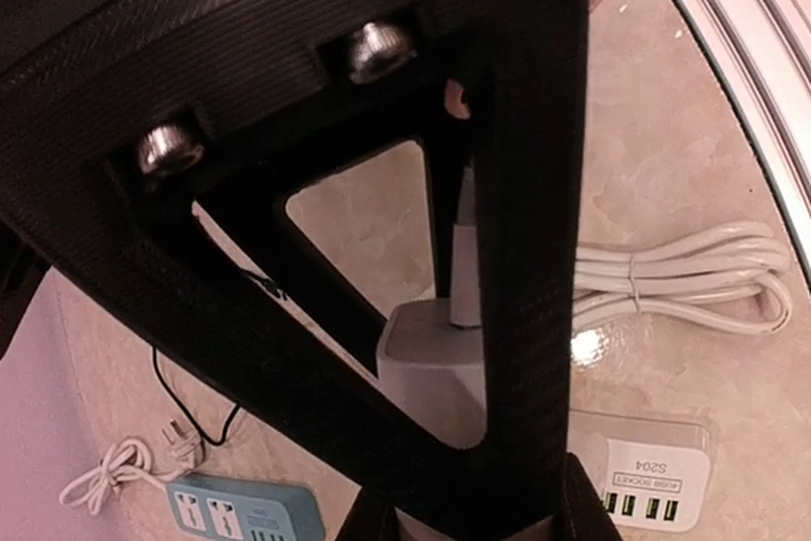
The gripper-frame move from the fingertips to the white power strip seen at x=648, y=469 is 8.6cm right, 11.9cm down and 8.4cm forward.
